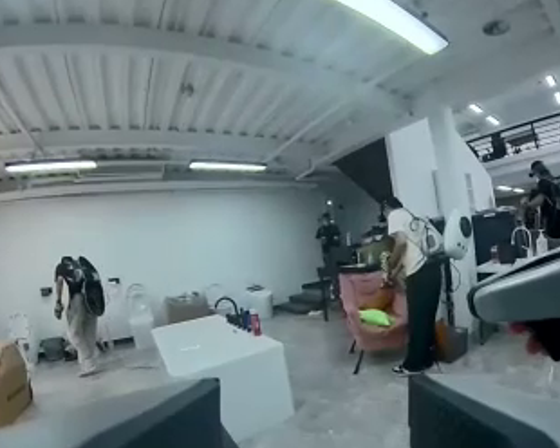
The z-distance from the camera to the spot at (168, 205) is 4.62 m.
The spot at (282, 365) lies at roughly 1.73 m from the camera.
Out of the spot at (127, 228) and the spot at (80, 154), the one further from the camera is the spot at (127, 228).
Of the pair the spot at (116, 152) and the spot at (345, 394), the one farther out is the spot at (116, 152).
From the lens, the spot at (331, 121) is about 3.68 m away.
Measured in 3D, the distance from the spot at (116, 152) to the spot at (80, 154) is 0.51 m.
Measured point to point, the spot at (345, 394) and the spot at (331, 121) are 3.34 m apart.
